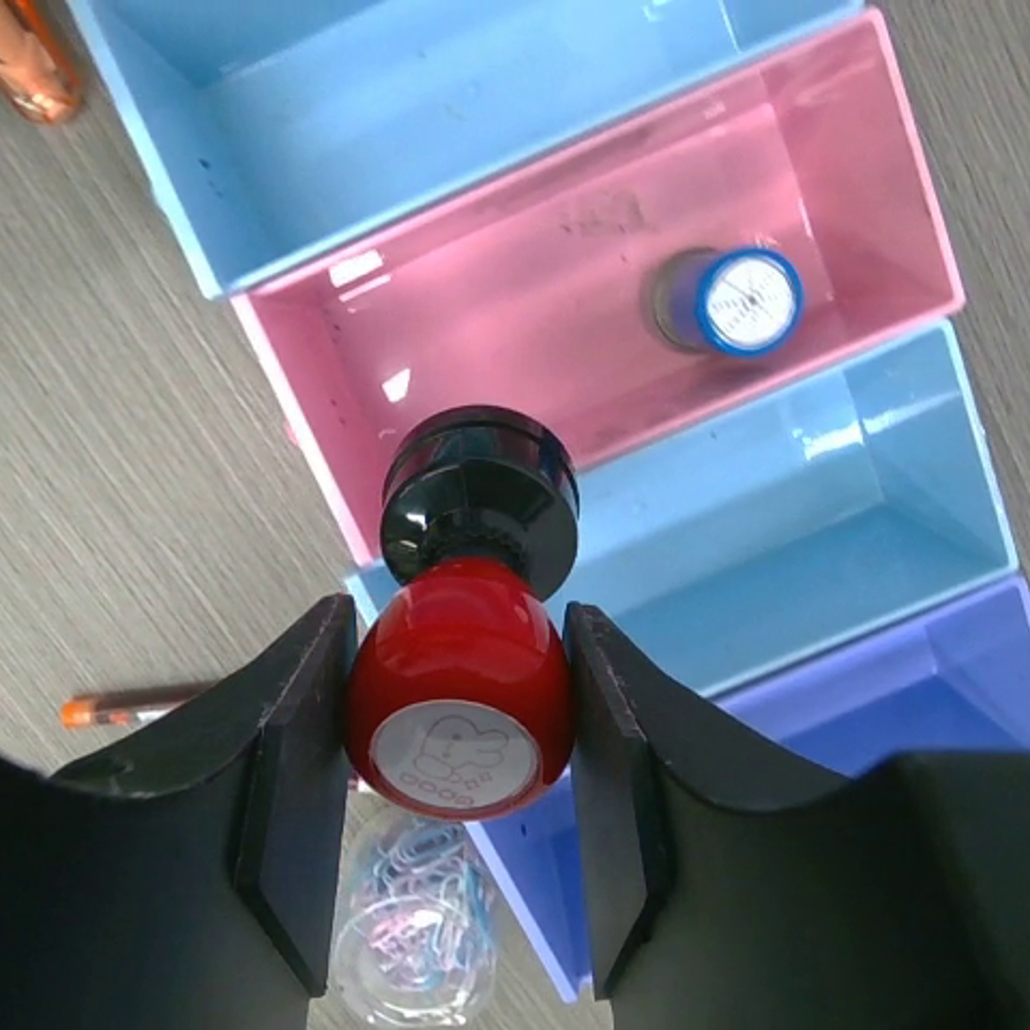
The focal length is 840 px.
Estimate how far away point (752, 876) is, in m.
0.05
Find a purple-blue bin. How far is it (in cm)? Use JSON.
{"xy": [955, 677], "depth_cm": 28.5}
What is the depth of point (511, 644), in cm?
11.9
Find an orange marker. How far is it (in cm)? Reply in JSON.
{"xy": [20, 54], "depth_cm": 24.5}
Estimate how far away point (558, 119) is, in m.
0.26
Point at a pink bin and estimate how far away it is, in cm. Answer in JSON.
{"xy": [503, 295], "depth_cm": 27.2}
